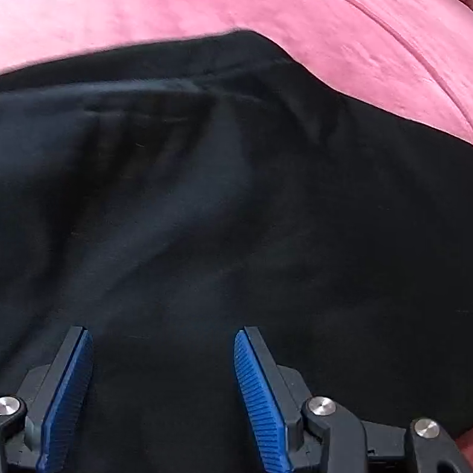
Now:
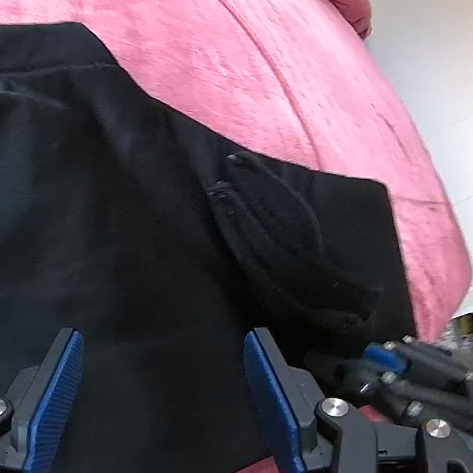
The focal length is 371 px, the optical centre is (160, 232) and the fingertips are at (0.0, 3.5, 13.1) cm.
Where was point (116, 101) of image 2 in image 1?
[300, 93]
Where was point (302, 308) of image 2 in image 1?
out of view
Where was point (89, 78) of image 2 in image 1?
[273, 74]
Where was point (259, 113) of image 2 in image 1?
[416, 97]
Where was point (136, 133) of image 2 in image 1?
[322, 120]
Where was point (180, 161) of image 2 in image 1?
[367, 143]
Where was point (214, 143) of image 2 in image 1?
[393, 124]
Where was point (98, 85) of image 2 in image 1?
[281, 81]
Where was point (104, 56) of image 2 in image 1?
[281, 54]
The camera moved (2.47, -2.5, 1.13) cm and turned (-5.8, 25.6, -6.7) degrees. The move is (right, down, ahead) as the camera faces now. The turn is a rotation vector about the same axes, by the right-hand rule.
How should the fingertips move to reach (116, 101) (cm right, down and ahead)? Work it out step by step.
Same point in image 1: (300, 93)
Lens distortion: too large to triangulate
Depth by eye ≈ 21.1 cm
Right of the camera ≈ -2.6 cm
Down from the camera ≈ -7.8 cm
Offset = (right, down, depth) - fingertips = (-2.6, -7.8, 21.1) - (0.0, 3.5, 13.1) = (-2.6, -11.3, 8.0) cm
Would the fingertips close on that exact spot? no
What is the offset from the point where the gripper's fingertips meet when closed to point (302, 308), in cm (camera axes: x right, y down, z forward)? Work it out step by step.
Same point in image 1: out of view, so can't triangulate
Depth by eye ≈ 20.2 cm
Right of the camera ≈ 8.2 cm
Down from the camera ≈ 4.4 cm
Offset = (right, down, depth) - fingertips = (8.2, 4.4, 20.2) - (0.0, 3.5, 13.1) = (8.2, 0.9, 7.1) cm
Would the fingertips close on that exact spot? no
